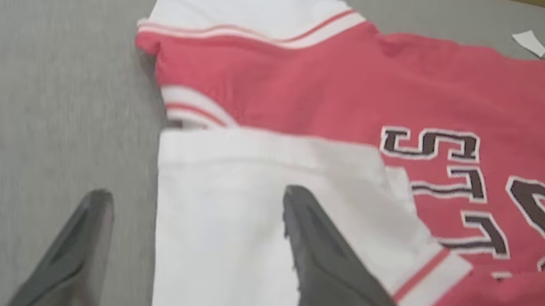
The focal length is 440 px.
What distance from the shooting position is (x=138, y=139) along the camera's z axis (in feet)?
0.673

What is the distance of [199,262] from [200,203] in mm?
25

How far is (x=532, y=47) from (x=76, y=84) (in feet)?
1.284

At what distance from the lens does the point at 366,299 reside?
7.6 cm

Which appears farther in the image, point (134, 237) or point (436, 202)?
point (436, 202)

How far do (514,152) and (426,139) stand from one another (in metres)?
0.064

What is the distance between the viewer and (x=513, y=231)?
0.805 ft

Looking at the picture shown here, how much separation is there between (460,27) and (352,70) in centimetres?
17.3

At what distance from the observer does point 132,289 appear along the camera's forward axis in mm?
161

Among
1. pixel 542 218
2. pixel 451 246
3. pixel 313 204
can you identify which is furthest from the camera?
pixel 542 218

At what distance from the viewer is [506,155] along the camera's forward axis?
0.950 ft

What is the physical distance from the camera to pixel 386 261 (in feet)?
0.631

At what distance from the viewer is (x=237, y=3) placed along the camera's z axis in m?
0.304

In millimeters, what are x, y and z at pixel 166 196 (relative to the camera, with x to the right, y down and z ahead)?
(-44, 18, 177)

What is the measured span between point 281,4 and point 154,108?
0.461 ft

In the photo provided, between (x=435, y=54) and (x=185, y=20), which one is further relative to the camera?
(x=435, y=54)

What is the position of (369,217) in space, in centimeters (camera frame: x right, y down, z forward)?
(4.1, 2.8, 19.8)

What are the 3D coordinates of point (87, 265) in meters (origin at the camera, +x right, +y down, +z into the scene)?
(-0.035, 0.021, 0.077)

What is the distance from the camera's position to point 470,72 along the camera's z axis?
33.7cm

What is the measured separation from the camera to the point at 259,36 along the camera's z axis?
27.4cm

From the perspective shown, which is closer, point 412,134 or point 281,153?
point 281,153

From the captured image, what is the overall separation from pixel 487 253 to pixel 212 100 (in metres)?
0.154

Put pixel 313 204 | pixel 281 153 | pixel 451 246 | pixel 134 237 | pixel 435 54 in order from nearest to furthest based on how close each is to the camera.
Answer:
1. pixel 313 204
2. pixel 134 237
3. pixel 281 153
4. pixel 451 246
5. pixel 435 54
